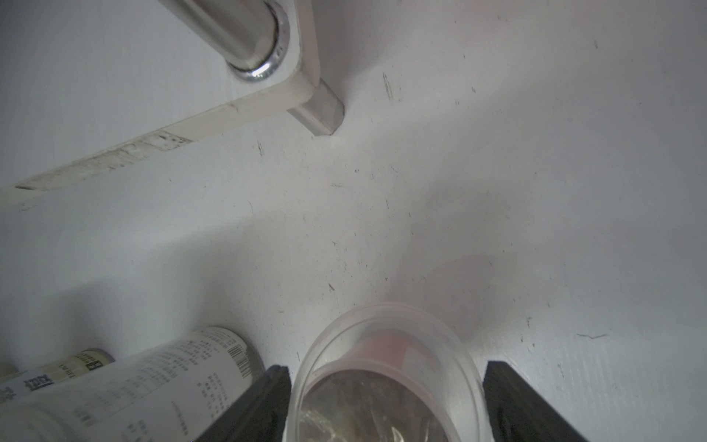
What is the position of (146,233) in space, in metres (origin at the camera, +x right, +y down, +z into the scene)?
(-0.183, 0.002, 0.199)

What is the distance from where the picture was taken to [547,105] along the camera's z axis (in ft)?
0.43

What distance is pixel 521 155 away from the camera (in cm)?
13.4

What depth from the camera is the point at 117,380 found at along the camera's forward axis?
117 millimetres

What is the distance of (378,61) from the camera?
15.3cm

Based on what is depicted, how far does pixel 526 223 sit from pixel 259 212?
0.549 feet

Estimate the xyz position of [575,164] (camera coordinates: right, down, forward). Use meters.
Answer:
(0.106, -0.032, 0.128)

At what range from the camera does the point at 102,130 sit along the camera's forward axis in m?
0.12

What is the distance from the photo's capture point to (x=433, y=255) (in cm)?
14.5

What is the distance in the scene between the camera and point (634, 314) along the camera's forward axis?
0.398ft

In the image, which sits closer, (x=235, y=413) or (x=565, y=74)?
(x=235, y=413)

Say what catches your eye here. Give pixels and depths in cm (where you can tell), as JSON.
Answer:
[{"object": "clear tub", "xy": [382, 341]}, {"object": "table", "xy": [497, 192], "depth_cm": 13.7}]

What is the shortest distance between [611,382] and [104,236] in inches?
14.44

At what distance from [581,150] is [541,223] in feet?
0.13

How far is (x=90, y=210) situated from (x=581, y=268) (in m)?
0.37

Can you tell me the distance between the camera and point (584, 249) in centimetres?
12.7

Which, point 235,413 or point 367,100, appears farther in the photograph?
point 367,100

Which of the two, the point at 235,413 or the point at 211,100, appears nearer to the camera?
the point at 235,413
